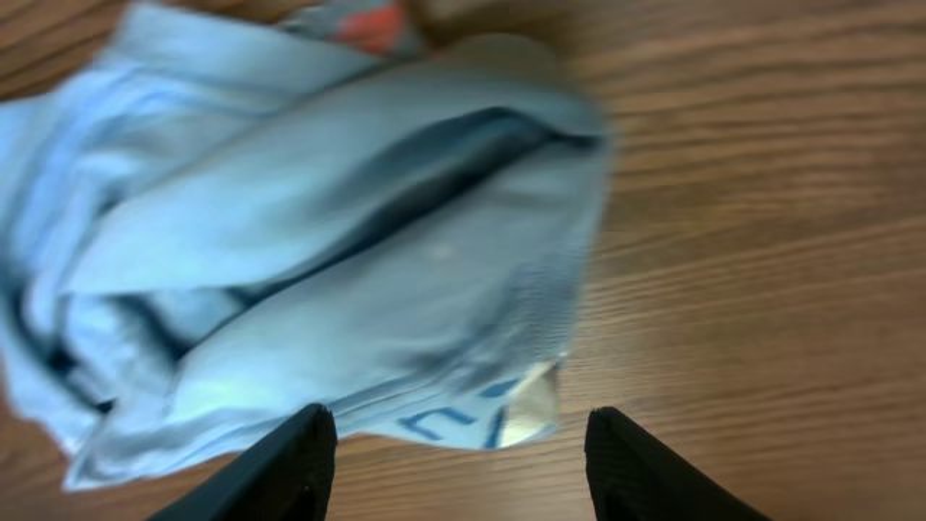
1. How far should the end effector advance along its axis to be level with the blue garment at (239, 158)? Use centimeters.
Approximately 7.5 centimeters.
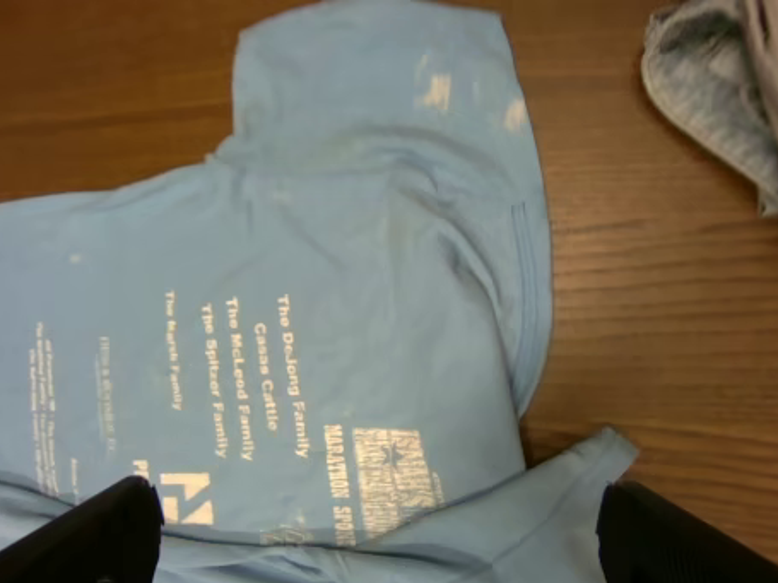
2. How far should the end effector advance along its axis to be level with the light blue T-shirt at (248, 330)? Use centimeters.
Approximately 27.9 centimeters.
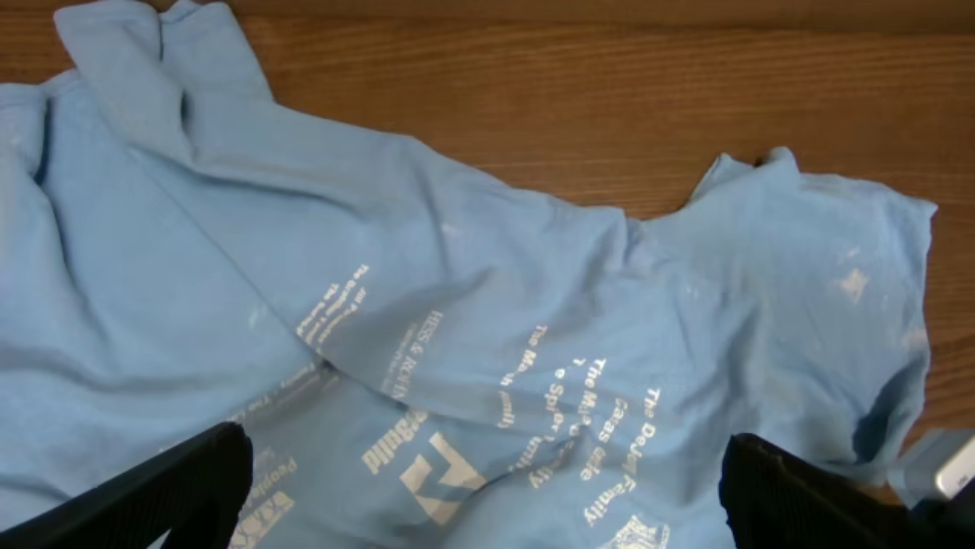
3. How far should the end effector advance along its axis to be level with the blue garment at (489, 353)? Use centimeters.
Approximately 18.4 centimeters.
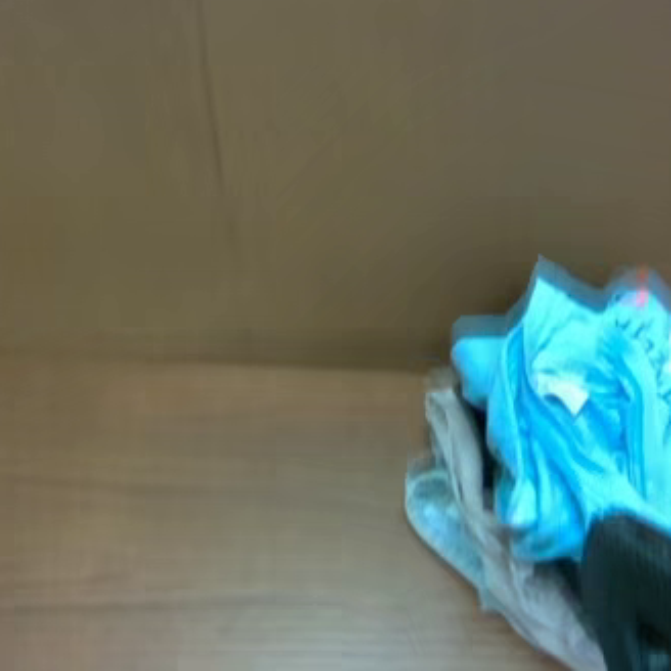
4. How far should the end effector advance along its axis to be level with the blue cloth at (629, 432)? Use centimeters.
Approximately 30.6 centimeters.
